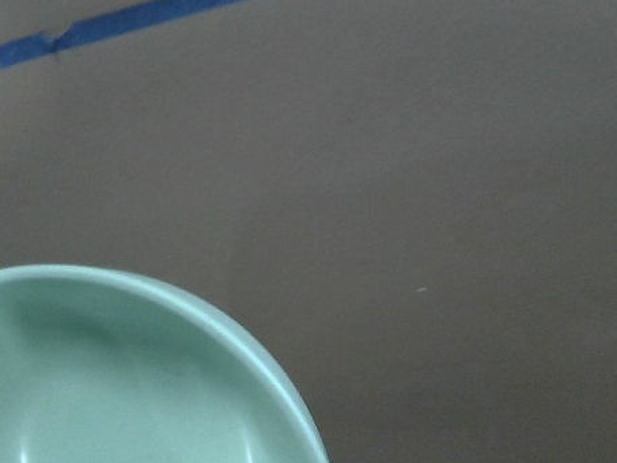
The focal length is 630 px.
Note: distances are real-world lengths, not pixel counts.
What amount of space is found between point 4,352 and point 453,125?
0.549 feet

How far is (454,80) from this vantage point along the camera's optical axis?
226 mm

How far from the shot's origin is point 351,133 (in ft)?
0.77

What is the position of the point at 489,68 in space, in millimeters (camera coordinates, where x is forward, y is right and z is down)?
(224, 64, -58)

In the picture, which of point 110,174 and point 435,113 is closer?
point 435,113

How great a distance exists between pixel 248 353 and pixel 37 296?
0.211 ft

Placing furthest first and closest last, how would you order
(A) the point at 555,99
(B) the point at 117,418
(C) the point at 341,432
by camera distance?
1. (C) the point at 341,432
2. (A) the point at 555,99
3. (B) the point at 117,418

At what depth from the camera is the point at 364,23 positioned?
9.03 inches

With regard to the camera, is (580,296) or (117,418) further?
(580,296)

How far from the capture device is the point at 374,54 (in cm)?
23.0

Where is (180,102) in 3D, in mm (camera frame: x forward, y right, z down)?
(243, -50, -51)

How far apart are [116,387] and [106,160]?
3.80 inches

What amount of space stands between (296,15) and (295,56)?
0.60 inches

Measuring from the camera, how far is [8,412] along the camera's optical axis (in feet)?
0.64

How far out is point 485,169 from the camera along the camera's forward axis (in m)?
0.23

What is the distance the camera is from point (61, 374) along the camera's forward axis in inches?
7.67

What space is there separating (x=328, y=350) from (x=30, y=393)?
0.10 m

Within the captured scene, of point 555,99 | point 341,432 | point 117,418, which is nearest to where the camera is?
point 117,418

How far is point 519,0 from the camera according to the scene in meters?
0.22

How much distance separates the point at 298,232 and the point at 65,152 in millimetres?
101

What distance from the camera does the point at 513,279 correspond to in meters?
0.23

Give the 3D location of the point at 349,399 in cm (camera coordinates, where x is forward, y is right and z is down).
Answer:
(24.2, 1.6, 6.4)

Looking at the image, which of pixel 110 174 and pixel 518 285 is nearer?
pixel 518 285
